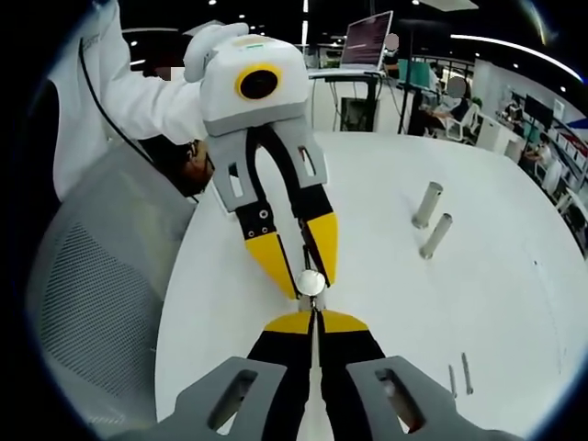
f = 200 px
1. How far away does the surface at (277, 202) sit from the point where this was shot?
27.9 cm.
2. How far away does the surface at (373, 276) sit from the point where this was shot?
19.1 cm.
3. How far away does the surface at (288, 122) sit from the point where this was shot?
13.4 cm.
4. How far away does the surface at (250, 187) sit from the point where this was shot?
12.2 cm.
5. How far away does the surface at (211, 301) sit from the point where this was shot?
17.5 cm.
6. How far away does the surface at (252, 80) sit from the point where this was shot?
8.4 cm.
